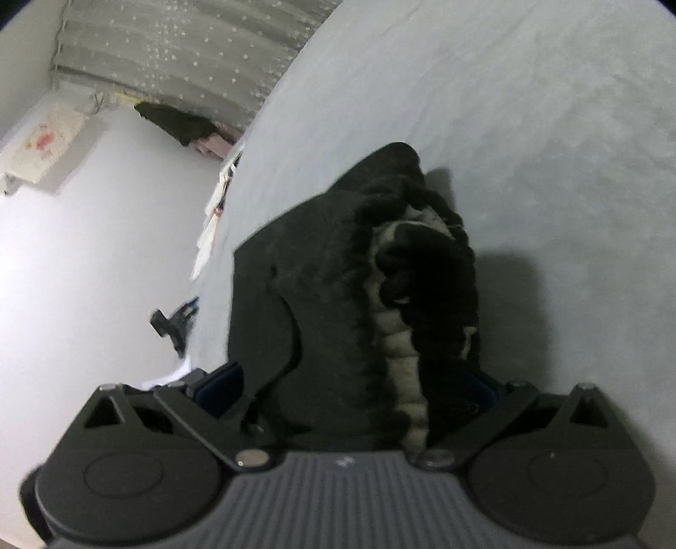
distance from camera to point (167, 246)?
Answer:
About 182.7cm.
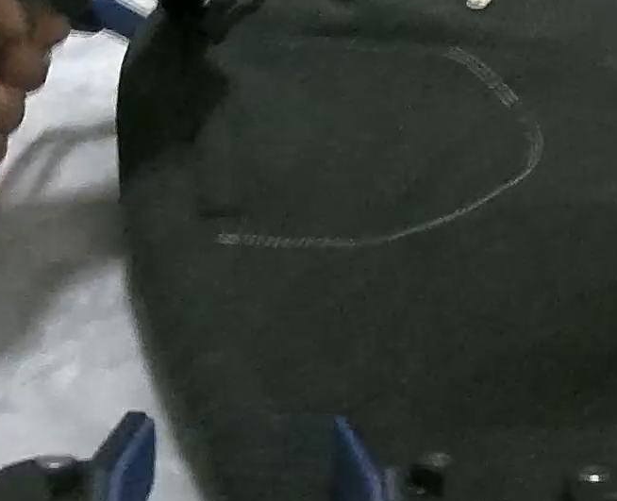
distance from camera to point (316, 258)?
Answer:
About 23.8cm.
